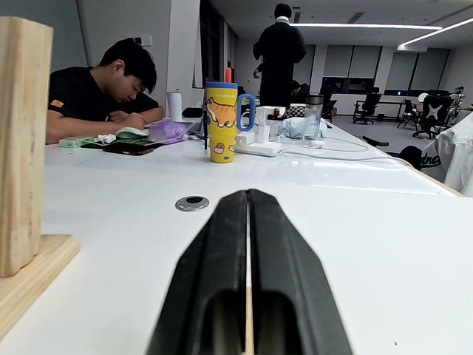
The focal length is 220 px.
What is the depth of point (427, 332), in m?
0.187
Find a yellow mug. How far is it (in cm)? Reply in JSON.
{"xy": [224, 101], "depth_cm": 56.8}
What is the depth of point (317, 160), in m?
0.679
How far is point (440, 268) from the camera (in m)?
0.260
